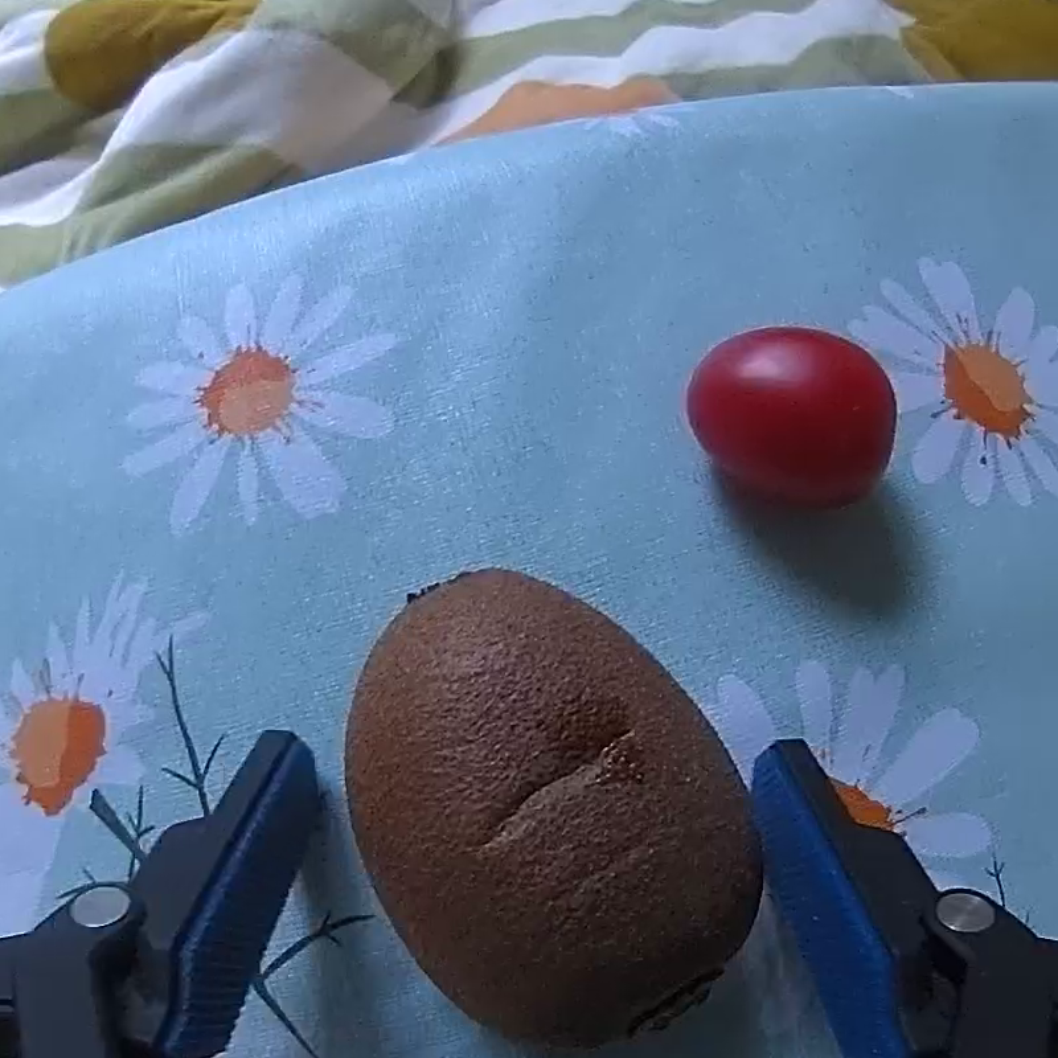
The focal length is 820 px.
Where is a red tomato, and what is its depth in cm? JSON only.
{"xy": [788, 407], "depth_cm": 12.1}
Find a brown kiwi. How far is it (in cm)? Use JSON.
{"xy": [553, 831], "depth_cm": 8.7}
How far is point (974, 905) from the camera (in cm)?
7.2
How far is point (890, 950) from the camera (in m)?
0.068
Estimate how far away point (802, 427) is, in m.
0.121
